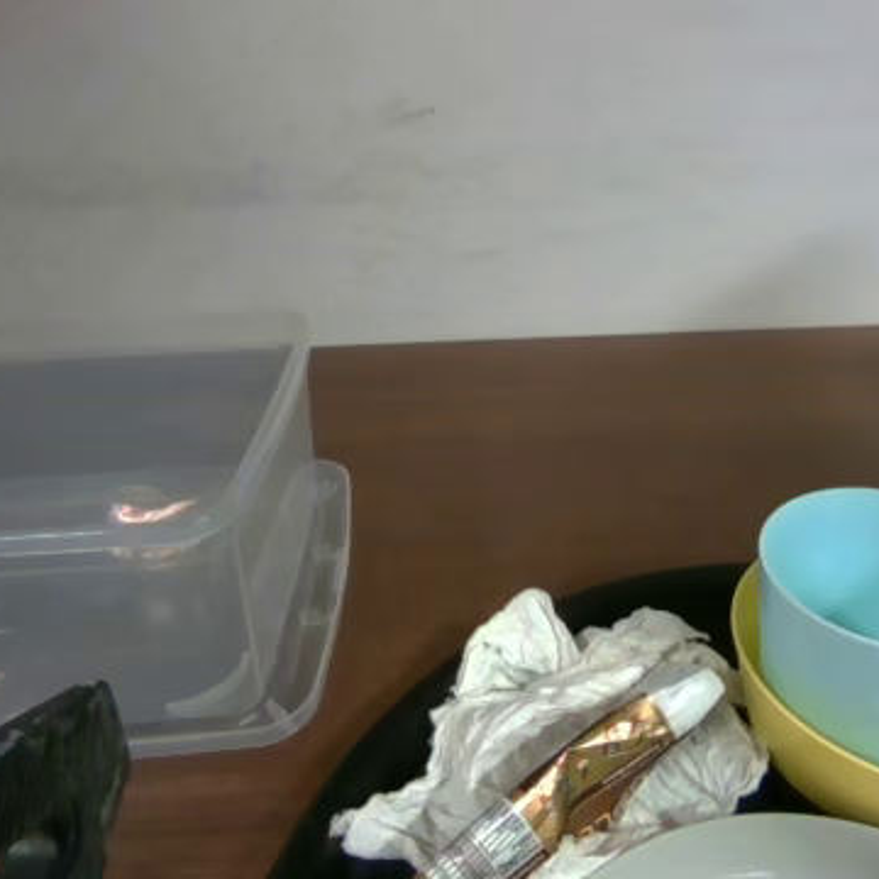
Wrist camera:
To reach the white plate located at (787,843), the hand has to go right.
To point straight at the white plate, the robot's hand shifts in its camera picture down.
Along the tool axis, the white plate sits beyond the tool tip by 9 cm.
